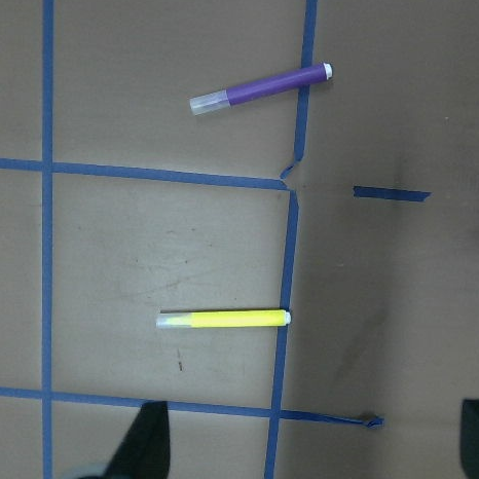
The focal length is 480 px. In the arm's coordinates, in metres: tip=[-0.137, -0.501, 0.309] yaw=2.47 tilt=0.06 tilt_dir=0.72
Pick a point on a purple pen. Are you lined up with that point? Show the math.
Purple pen: pixel (260, 88)
Going straight down, the gripper lands at: (296, 240)
Error right in the image ≈ -0.033 m
Error up in the image ≈ 0.144 m
Image right, in the arm's axes = (cos(yaw), sin(yaw)) = (cos(2.47), sin(2.47)) = (-0.783, 0.622)
Image up, in the arm's axes = (-sin(yaw), cos(yaw)) = (-0.622, -0.783)
Move = error right * image right + error up * image up = -0.033 * (-0.783, 0.622) + 0.144 * (-0.622, -0.783) = (-0.064, -0.133) m
New position = tip + move = (-0.137, -0.501) + (-0.064, -0.133) = (-0.201, -0.634) m
Length of the move = sqrt((-0.064)^2 + (-0.133)^2) = 0.148 m
Lined up (within 0.02 m)? 0.148 >= 0.02, so no
